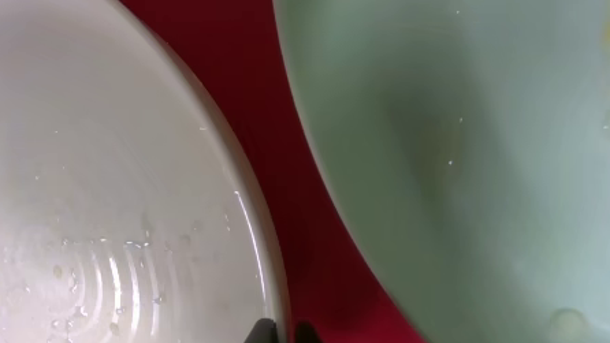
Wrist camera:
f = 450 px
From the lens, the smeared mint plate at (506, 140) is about 8.0cm away.
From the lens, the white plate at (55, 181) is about 13.1cm away.
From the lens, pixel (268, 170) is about 10.8cm away.
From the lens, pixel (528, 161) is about 8.1cm away.
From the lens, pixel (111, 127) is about 11.9cm away.
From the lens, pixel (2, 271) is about 15.0cm away.
